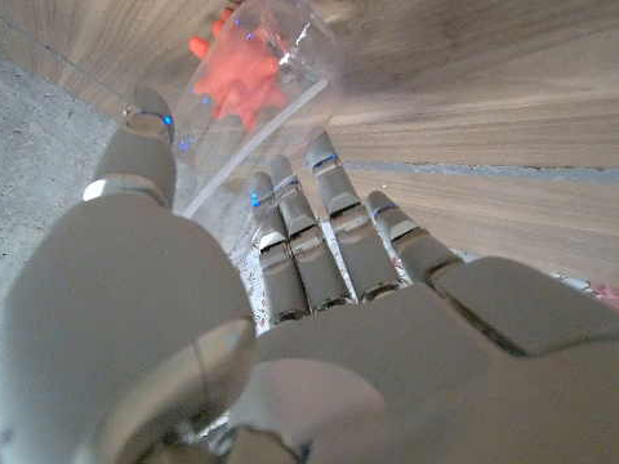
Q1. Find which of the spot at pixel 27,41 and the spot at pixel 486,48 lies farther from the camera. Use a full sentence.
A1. Between the spot at pixel 27,41 and the spot at pixel 486,48, the greater distance from the camera belongs to the spot at pixel 27,41.

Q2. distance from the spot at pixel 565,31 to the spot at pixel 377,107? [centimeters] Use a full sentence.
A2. The straight-line distance between the spot at pixel 565,31 and the spot at pixel 377,107 is 11 cm.

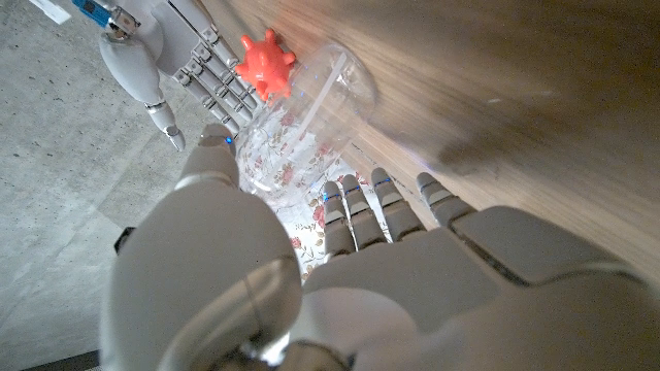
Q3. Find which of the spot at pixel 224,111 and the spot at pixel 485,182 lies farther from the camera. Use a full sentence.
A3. Between the spot at pixel 224,111 and the spot at pixel 485,182, the greater distance from the camera belongs to the spot at pixel 224,111.

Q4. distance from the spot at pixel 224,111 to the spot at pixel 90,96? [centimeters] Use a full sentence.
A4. The straight-line distance between the spot at pixel 224,111 and the spot at pixel 90,96 is 57 cm.

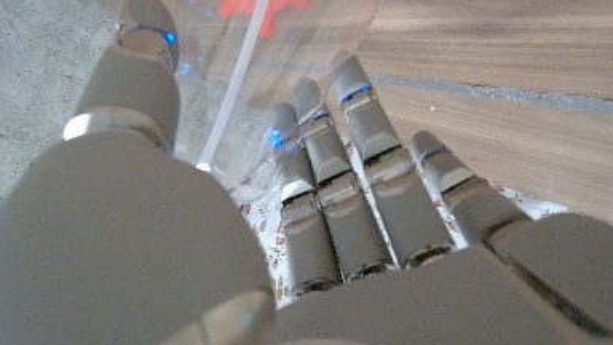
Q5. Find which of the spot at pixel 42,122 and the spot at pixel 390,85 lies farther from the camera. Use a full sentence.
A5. Between the spot at pixel 42,122 and the spot at pixel 390,85, the greater distance from the camera belongs to the spot at pixel 42,122.

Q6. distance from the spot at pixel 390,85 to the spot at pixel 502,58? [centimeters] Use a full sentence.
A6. The straight-line distance between the spot at pixel 390,85 and the spot at pixel 502,58 is 13 cm.

